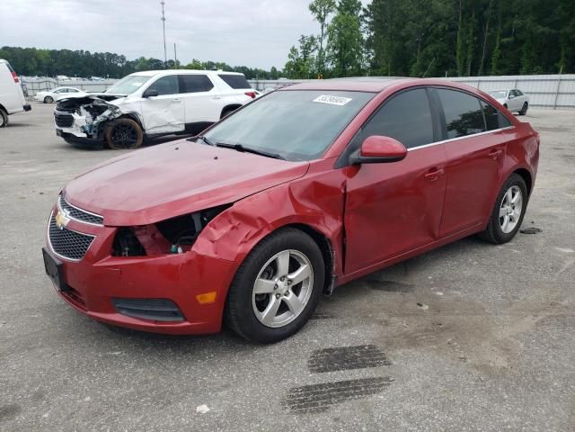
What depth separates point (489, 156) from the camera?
14.3 feet

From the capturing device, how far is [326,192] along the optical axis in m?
3.13

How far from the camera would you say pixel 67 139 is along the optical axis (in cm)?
1170

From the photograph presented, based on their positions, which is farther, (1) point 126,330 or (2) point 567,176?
(2) point 567,176

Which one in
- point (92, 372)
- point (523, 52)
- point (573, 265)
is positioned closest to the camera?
point (92, 372)

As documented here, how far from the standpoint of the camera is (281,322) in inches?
120

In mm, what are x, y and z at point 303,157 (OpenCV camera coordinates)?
(105, -395, 3260)

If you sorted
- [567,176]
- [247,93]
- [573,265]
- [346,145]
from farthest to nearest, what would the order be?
[247,93], [567,176], [573,265], [346,145]

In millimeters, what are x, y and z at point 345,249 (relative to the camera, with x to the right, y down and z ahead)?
(393, 228, 3295)

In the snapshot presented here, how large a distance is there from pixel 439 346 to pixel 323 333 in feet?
2.40

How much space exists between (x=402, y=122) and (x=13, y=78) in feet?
54.4

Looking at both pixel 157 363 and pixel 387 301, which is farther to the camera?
pixel 387 301

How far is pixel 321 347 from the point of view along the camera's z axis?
9.91 ft

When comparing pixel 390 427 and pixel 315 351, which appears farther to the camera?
pixel 315 351

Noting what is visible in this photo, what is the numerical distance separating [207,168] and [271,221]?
64cm

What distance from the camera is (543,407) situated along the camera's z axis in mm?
2482

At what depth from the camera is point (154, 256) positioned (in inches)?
105

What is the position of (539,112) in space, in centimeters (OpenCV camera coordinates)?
(1545, -636, 2980)

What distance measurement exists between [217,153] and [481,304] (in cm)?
225

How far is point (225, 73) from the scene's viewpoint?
517 inches

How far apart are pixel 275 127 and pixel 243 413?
2130mm

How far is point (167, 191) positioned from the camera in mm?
2854

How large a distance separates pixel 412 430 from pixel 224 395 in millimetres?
964
